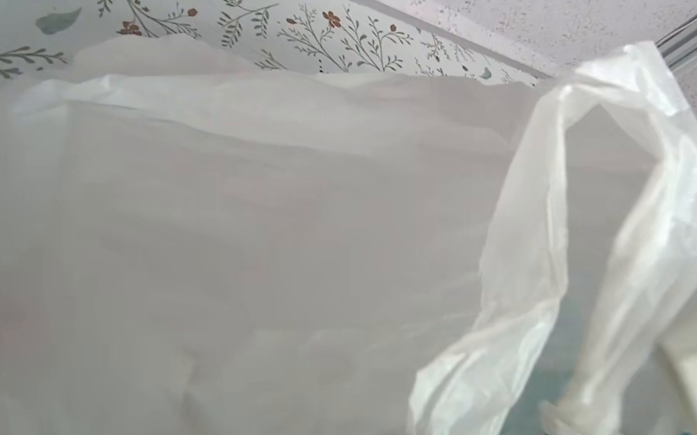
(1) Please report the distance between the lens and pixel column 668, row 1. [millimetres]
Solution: Depth: 600 millimetres.
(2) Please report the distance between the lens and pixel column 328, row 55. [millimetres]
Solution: Depth: 451 millimetres.
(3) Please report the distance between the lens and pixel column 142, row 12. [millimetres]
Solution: Depth: 371 millimetres.
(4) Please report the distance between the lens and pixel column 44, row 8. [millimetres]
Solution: Depth: 347 millimetres.
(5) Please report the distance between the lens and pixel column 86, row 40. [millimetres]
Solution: Depth: 348 millimetres.
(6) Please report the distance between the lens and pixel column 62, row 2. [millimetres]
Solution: Depth: 354 millimetres.
